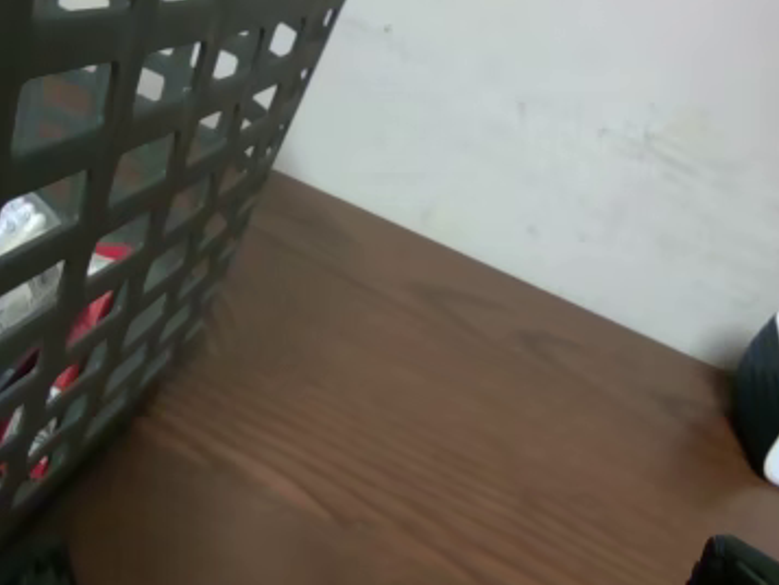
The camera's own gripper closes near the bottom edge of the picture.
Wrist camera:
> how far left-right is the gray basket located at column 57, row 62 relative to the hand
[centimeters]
About 5.2 centimeters to the left.
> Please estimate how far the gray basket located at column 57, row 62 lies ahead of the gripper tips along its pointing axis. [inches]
Still 2.0 inches.
